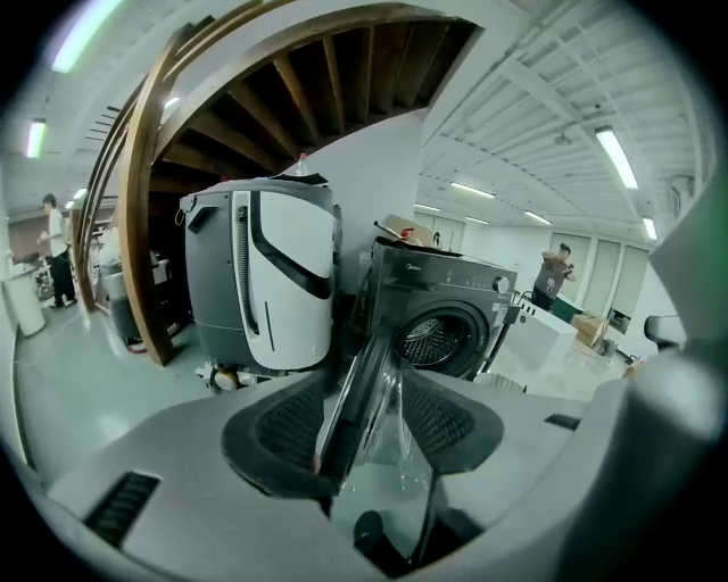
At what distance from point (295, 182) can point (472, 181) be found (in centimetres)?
515.6

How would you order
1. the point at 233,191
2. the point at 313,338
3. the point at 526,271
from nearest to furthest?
the point at 233,191, the point at 313,338, the point at 526,271

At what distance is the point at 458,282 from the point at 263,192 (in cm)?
86.1

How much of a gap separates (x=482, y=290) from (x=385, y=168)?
1.931 metres

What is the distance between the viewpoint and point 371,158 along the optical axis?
1799mm

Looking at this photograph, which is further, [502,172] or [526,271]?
[526,271]

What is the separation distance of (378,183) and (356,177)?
0.272 metres

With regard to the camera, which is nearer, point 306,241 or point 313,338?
point 306,241

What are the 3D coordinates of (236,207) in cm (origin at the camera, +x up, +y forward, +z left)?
(33.3, 58.0, 53.1)

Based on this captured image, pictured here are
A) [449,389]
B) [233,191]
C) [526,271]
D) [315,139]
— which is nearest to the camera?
[449,389]

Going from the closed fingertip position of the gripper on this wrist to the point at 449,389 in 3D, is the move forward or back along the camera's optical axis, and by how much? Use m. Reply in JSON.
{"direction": "back", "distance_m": 0.041}

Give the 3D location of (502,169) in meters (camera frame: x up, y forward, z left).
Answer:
(2.639, 2.802, -3.061)

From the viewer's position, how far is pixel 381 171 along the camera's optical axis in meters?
1.877

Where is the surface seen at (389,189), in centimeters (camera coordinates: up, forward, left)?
(123.6, 198.3, -30.9)

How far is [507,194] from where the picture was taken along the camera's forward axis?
12.764 ft

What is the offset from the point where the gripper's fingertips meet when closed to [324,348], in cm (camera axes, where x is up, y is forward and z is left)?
(-29.2, 83.4, 23.6)

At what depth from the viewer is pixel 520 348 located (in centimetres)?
198.4

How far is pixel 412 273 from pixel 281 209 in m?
0.570

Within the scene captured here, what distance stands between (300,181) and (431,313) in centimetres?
84.5

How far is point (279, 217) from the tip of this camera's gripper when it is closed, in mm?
710

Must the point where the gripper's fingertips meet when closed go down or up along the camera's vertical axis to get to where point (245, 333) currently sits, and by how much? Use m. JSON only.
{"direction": "down", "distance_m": 0.175}

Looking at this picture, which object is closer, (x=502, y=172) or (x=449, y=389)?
(x=449, y=389)

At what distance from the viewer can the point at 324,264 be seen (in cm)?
81.8

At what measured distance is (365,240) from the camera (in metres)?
2.125

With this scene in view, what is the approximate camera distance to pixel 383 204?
6.656ft

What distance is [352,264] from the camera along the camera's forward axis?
2189mm

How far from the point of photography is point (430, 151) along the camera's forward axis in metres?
2.949
